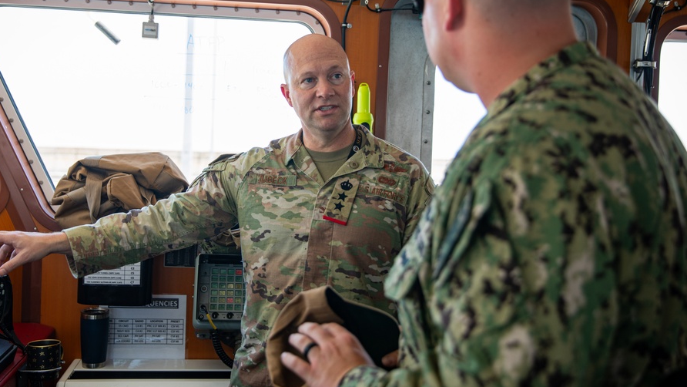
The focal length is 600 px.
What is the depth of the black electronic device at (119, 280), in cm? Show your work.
Opposite edges: (77, 282), (152, 282)
Physical size ≈ 32.4 cm
Size in the image = 152 - 77 = 75 px
Distance from the camera = focal length × physical size / size in the image = 600 × 32.4 / 75 = 259.2 cm
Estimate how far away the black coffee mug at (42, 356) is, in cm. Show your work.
Opposite edges: (25, 354), (63, 354)
Physical size ≈ 13.9 cm
Size in the image = 63 - 25 = 38 px
Distance from the camera = focal length × physical size / size in the image = 600 × 13.9 / 38 = 219.5 cm
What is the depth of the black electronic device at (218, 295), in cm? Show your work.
Opposite edges: (210, 254), (208, 336)
Physical size ≈ 35.5 cm
Size in the image = √((210 - 208)² + (336 - 254)²) = 82 px
Distance from the camera = focal length × physical size / size in the image = 600 × 35.5 / 82 = 259.8 cm
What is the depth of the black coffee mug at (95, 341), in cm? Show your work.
Opposite edges: (95, 307), (95, 368)
Physical size ≈ 25.6 cm
Size in the image = 368 - 307 = 61 px
Distance from the camera = focal length × physical size / size in the image = 600 × 25.6 / 61 = 251.8 cm
